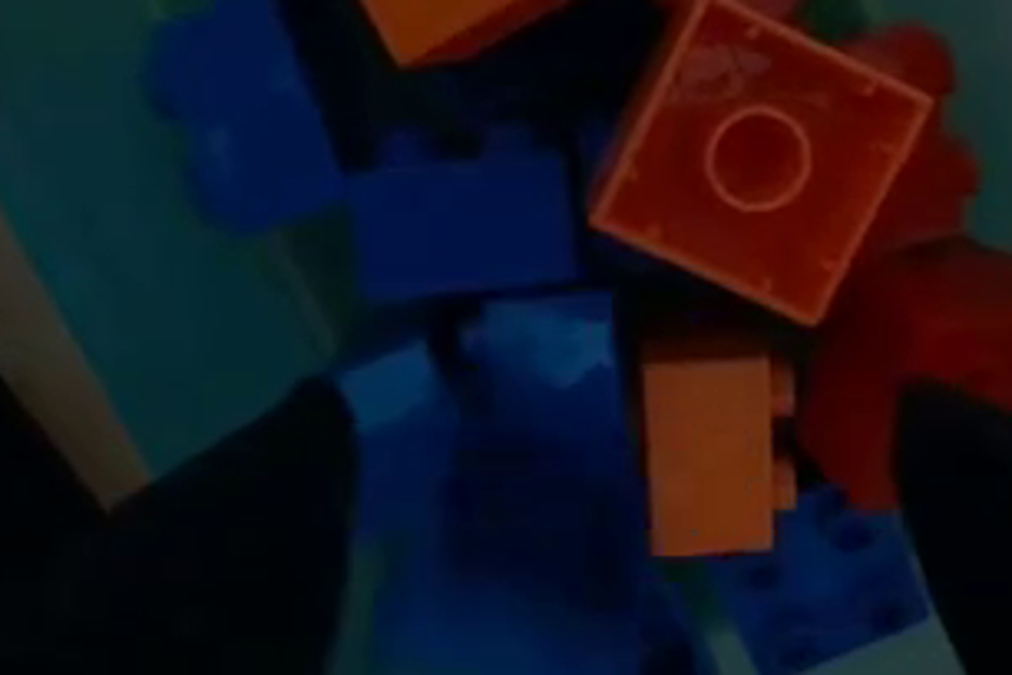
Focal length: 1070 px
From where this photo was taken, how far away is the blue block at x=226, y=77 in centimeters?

15.2cm

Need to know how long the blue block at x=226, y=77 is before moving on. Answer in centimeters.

3.2cm

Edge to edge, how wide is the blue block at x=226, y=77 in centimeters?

1.9cm

